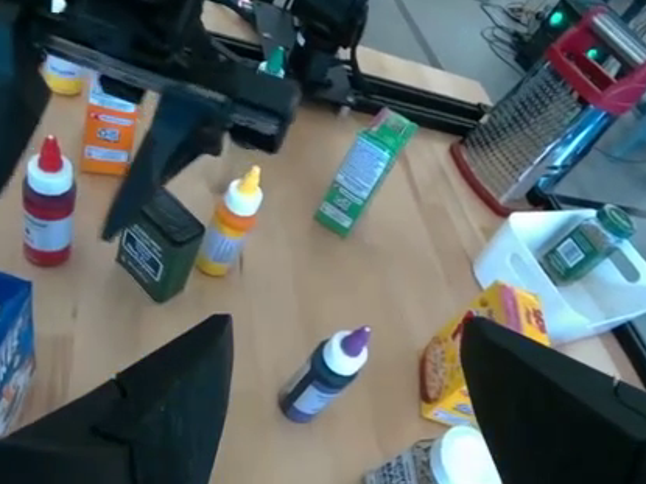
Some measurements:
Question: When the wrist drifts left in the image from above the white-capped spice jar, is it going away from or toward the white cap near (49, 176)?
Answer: Toward.

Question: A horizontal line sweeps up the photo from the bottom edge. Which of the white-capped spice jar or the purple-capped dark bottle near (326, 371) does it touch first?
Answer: The white-capped spice jar.

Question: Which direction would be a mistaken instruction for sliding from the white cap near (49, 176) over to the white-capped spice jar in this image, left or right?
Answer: Left.

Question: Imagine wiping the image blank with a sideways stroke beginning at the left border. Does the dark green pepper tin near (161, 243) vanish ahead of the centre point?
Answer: Yes.

